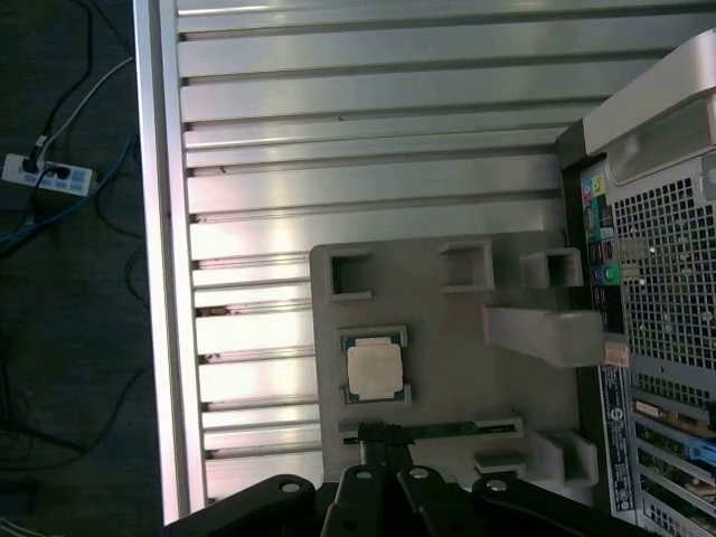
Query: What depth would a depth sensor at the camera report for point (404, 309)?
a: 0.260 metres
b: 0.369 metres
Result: b
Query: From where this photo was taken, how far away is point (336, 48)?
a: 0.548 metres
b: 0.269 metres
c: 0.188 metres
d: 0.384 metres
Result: d
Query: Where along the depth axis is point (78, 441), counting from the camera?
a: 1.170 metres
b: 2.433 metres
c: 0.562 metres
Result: a
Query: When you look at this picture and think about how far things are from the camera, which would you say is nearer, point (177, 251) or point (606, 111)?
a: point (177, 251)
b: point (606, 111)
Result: b
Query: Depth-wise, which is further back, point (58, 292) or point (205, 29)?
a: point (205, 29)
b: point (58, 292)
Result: b
